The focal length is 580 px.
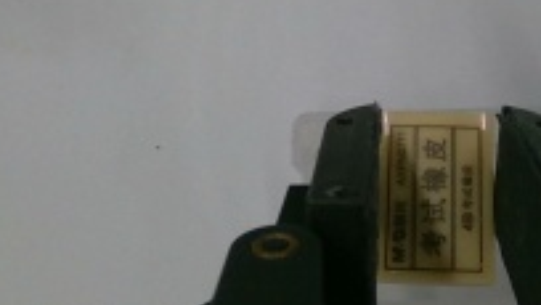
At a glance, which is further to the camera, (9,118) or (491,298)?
(9,118)

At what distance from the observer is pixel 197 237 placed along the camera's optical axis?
15.2 centimetres

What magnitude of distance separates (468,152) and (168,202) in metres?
0.087

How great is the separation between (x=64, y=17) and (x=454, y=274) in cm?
13.9

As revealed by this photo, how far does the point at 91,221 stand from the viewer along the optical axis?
159 millimetres

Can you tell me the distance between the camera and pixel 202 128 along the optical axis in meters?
0.161

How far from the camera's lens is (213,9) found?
0.172 metres

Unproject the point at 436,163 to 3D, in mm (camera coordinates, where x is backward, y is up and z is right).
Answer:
(-93, -2, 28)

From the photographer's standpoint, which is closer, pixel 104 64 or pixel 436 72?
pixel 436 72

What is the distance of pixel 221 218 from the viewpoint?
5.98 inches

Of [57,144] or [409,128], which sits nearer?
[409,128]

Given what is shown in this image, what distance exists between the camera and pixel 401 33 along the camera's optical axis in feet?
0.517

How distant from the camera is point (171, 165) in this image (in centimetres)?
15.9

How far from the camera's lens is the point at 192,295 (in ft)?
0.485

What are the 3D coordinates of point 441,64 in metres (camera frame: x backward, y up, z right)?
(-0.152, 0.024, 0.047)

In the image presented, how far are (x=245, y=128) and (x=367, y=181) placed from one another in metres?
0.084

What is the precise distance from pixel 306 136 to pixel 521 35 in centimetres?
6.7

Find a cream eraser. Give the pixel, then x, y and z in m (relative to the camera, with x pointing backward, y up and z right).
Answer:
(436, 202), at (-0.093, -0.008, 0.027)
